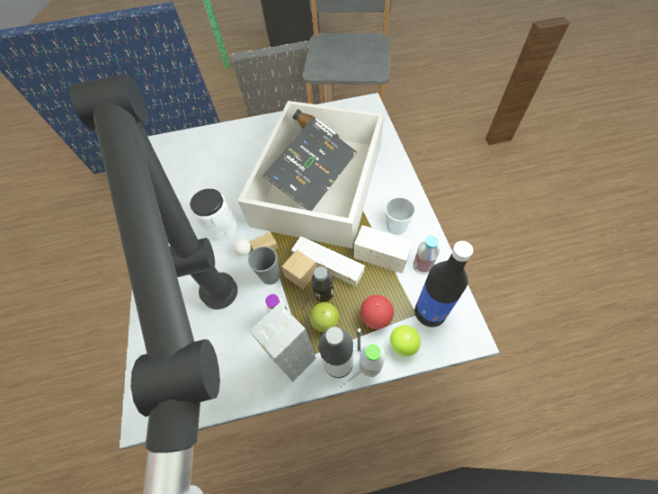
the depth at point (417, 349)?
77.3 cm

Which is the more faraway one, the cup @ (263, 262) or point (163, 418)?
the cup @ (263, 262)

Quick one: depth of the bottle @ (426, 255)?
83.1 cm

